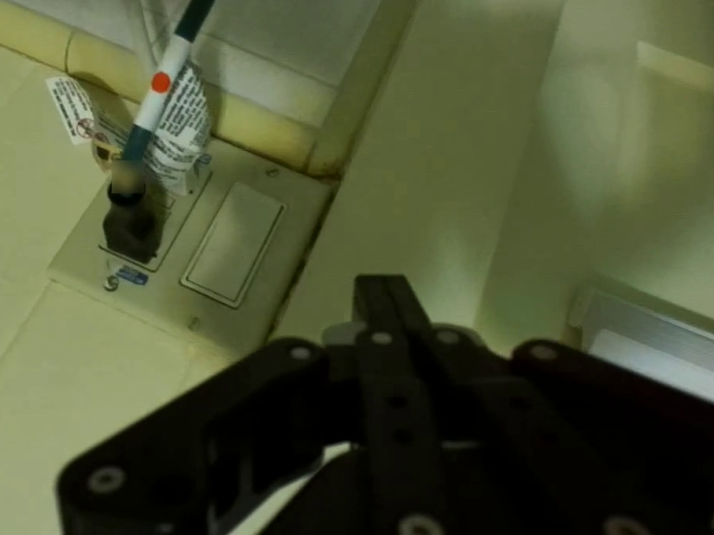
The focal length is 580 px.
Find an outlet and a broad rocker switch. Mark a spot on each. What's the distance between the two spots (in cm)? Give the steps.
Outlet: at (175, 220), depth ≈ 30.2 cm
Broad rocker switch: at (234, 245), depth ≈ 30.0 cm
Gap in the image plane ≈ 3.4 cm
Depth gap = 30.2 − 30.0 = 0.2 cm
Total distance = √(gap in the image plane² + depth gap²) = √(3.4² + 0.2²) = 3.4 cm
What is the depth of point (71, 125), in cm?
31.8
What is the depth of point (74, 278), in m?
0.29
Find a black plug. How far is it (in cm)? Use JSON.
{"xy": [134, 232], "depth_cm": 26.8}
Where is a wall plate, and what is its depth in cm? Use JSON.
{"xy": [276, 275], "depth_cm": 29.6}
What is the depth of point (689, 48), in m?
0.55
